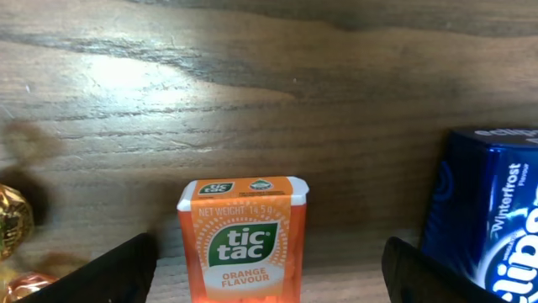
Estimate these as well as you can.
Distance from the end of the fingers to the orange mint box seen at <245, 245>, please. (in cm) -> approximately 1.7cm
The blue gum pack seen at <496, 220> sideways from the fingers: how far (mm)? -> right 68mm
